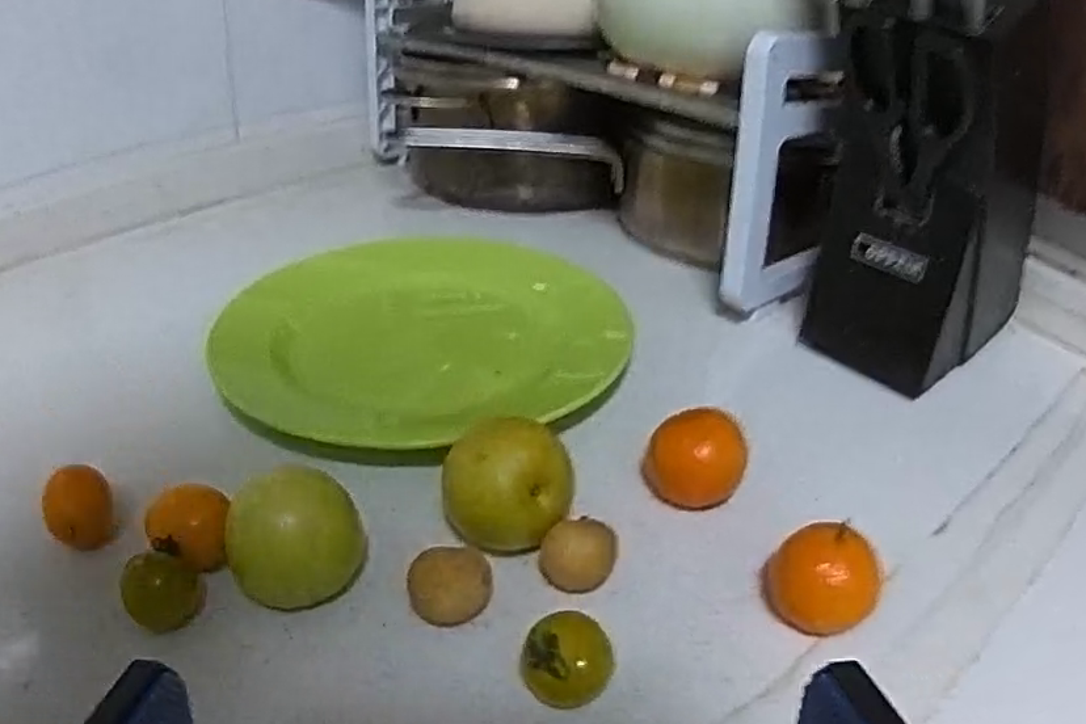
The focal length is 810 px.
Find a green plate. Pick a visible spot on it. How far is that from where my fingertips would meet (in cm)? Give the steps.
Where the fingertips would meet: pixel (502, 655), depth ≈ 12.9 cm
Green plate: pixel (384, 344), depth ≈ 42.7 cm
Forward = object depth - fingertip depth = 42.7 - 12.9 = 29.8 cm
Right of the fingertips ≈ -6.0 cm
Down from the fingertips ≈ -8.3 cm
Straight-line distance = √(forward² + right² + down²) = √(29.8² + (-6.0)² + (-8.3)²) = 31.5 cm
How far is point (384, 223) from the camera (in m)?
0.589
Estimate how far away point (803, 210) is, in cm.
47.5
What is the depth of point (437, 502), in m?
0.328
